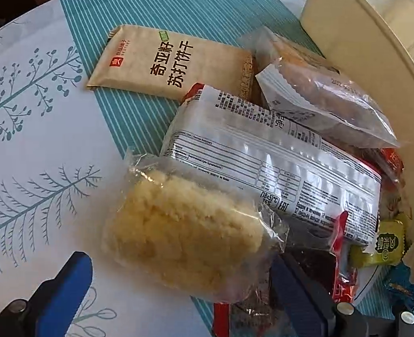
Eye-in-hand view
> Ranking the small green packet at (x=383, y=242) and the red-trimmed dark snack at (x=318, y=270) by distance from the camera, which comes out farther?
small green packet
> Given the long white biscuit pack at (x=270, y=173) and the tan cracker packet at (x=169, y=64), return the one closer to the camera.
long white biscuit pack
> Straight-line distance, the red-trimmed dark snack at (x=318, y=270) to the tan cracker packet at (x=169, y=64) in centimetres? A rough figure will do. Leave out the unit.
17
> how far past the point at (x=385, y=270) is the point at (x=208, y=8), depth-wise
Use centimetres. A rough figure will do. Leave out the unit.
4
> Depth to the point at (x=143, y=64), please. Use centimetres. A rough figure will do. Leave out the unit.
17
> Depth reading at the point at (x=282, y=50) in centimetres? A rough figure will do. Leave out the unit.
14
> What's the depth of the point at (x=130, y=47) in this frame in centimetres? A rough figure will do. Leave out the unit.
17
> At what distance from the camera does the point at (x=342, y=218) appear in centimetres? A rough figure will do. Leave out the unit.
13
